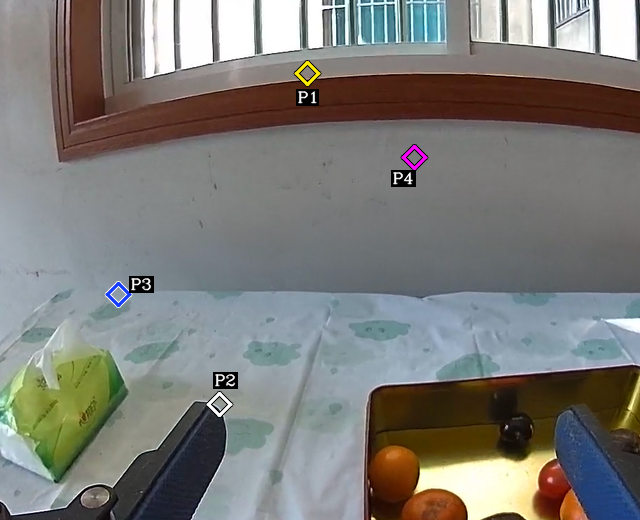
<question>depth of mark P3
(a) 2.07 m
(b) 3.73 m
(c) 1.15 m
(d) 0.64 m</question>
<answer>d</answer>
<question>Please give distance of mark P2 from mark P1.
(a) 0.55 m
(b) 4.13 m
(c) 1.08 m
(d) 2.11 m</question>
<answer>a</answer>
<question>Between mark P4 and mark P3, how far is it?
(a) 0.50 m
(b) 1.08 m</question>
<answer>a</answer>
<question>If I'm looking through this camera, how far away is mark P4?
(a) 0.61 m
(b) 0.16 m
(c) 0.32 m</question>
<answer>a</answer>
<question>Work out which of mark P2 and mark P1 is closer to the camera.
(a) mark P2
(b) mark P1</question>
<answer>a</answer>
